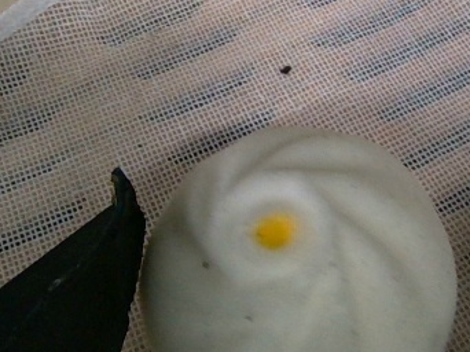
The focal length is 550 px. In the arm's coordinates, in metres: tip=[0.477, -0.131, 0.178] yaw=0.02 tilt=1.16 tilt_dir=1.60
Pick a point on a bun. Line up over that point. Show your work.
Bun: at (298, 292)
Going straight down, the gripper lands at: (366, 215)
Error right in the picture ≈ -0.012 m
Error up in the picture ≈ -0.018 m
Picture right, in the arm's axes = (cos(yaw), sin(yaw)) = (cos(0.02), sin(0.02)) = (1.000, 0.020)
Picture up, in the arm's axes = (-sin(yaw), cos(yaw)) = (-0.020, 1.000)
Move = error right * picture right + error up * picture up = -0.012 * (1.000, 0.020) + (-0.018) * (-0.020, 1.000) = (-0.012, -0.018) m
New position = tip + move = (0.477, -0.131) + (-0.012, -0.018) = (0.465, -0.149) m
Distance to move = sqrt((-0.012)^2 + (-0.018)^2) = 0.022 m
Lined up before the move (within 0.02 m)? 0.022 >= 0.02, so no
